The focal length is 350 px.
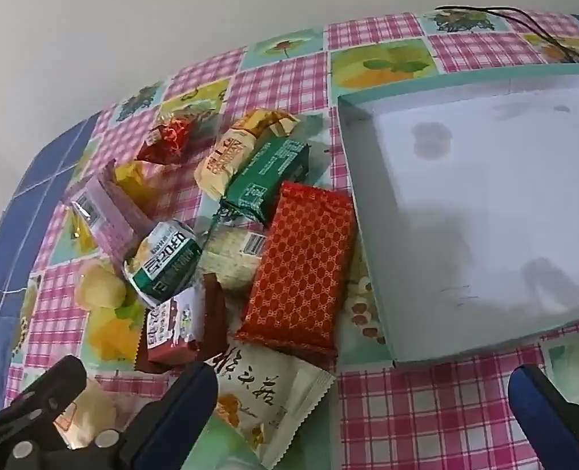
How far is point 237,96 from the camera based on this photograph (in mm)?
406

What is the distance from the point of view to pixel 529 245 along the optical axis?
0.192 metres

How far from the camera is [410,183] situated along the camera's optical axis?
25.2 cm

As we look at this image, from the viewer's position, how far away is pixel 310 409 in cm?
17.6

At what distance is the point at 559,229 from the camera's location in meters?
0.189

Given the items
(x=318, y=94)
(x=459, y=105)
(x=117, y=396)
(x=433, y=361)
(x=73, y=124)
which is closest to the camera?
(x=433, y=361)

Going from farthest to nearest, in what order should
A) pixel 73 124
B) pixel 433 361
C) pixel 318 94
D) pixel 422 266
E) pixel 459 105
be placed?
pixel 73 124 > pixel 318 94 > pixel 459 105 > pixel 422 266 > pixel 433 361

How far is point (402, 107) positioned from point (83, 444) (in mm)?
380

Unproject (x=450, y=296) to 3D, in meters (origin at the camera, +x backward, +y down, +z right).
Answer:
(-0.195, 0.037, 0.097)

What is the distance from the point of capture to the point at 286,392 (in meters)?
0.188

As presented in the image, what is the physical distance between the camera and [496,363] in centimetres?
16.5

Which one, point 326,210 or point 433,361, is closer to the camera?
point 433,361

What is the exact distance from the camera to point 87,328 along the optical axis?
29.4 centimetres

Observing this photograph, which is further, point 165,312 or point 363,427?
point 165,312

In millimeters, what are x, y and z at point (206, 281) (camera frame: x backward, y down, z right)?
(-219, 29, -54)

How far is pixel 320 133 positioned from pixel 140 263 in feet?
0.648

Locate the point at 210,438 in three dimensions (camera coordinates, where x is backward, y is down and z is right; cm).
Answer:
(-19.7, 12.8, -5.7)

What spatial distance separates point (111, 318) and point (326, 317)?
208 millimetres

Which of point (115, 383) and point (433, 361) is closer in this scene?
point (433, 361)

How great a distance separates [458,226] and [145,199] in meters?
0.301

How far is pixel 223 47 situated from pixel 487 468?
59.7cm

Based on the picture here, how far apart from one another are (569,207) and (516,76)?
0.150 m

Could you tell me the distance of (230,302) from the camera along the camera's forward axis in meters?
0.238
